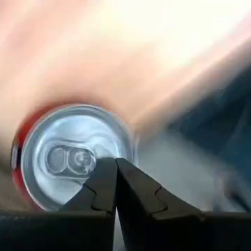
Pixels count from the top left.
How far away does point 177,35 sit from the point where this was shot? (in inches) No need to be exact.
7 in

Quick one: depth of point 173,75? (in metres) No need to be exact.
0.19 m

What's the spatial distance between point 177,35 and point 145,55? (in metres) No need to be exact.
0.03 m

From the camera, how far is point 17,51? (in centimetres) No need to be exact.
16 cm

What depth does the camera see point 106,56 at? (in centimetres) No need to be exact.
17 cm

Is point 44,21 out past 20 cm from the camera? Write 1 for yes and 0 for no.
0

